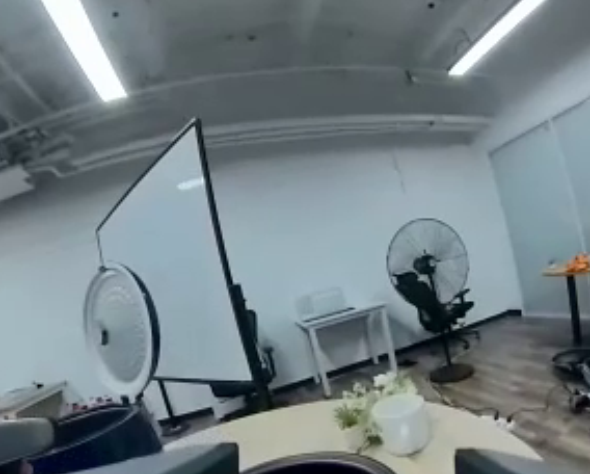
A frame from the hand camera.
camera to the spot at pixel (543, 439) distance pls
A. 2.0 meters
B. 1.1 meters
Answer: B.
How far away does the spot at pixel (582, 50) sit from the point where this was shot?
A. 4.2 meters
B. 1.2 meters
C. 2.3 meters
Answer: C.
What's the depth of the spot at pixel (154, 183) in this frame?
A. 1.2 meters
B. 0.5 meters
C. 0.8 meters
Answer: A.
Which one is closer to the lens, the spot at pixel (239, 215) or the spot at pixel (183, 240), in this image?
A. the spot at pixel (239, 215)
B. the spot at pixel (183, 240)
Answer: B.
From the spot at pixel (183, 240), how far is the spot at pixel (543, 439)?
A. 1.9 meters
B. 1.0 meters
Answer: A.
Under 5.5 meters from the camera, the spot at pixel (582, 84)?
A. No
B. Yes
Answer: B.
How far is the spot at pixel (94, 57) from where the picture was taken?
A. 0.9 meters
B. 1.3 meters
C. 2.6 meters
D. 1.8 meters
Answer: D.
